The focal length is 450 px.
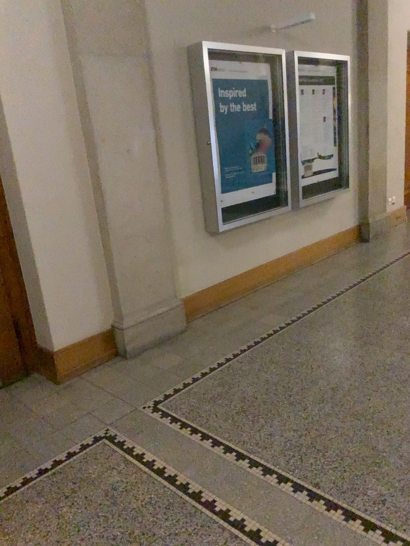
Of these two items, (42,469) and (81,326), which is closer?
(42,469)

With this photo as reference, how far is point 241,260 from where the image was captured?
4.38 m

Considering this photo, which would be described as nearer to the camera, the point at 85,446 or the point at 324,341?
the point at 85,446

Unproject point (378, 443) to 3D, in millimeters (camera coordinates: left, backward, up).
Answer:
(-834, -2168, -848)

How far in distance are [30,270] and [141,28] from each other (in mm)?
1841

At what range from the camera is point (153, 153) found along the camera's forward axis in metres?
3.31

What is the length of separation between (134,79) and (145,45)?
1.01 ft

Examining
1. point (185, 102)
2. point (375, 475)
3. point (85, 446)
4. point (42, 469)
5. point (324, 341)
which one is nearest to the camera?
point (375, 475)

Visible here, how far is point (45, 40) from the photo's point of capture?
108 inches

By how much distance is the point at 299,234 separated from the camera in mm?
4941

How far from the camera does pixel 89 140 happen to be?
3.01m

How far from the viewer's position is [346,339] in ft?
10.7

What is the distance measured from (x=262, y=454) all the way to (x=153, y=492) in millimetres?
542

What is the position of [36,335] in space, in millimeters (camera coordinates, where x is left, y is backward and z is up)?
(1148, -3094, -465)

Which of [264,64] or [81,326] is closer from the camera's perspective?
[81,326]

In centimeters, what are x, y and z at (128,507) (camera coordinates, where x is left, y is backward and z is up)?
(33, -195, -104)

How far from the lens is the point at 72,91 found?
114 inches

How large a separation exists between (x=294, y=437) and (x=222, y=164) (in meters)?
2.43

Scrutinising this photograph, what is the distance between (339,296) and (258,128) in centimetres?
171

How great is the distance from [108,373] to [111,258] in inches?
31.6

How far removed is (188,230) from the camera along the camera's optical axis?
12.6 feet

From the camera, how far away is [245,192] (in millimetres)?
4164

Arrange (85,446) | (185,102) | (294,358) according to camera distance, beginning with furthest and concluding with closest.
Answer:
1. (185,102)
2. (294,358)
3. (85,446)
